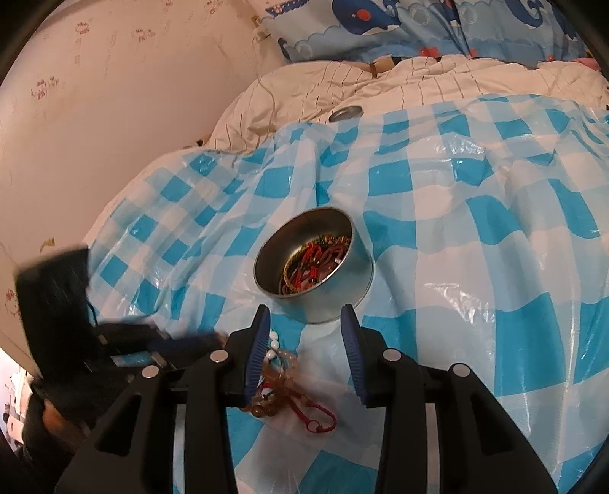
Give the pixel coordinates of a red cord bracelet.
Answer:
[318,416]

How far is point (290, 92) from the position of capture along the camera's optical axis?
0.691m

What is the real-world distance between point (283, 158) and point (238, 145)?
0.382 meters

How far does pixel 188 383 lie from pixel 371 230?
18.9cm

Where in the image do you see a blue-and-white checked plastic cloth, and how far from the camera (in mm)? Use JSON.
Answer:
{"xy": [475, 266], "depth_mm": 133}

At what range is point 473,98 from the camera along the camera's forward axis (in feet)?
0.930

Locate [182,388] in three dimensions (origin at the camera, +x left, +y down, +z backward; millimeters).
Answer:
(43, 45, -65)

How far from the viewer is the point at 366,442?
4.31 inches

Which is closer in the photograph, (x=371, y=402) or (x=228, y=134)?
(x=371, y=402)

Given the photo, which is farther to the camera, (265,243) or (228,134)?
(228,134)

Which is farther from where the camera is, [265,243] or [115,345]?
[265,243]

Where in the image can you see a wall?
(113, 95)

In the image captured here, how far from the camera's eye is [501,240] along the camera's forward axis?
13.0cm

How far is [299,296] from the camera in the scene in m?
0.169

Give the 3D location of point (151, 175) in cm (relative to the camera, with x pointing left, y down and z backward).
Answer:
(33.5, -18.2, -41.6)

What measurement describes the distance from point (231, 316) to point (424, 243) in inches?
8.06

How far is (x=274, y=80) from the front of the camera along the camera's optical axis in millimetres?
696

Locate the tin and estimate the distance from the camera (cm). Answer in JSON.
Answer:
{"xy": [324, 300], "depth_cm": 17.2}

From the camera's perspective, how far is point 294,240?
0.234 m

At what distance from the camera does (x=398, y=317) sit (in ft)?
0.512

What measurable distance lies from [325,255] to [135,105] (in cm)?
89.1

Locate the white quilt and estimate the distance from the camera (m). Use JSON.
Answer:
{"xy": [324, 87], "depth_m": 0.674}
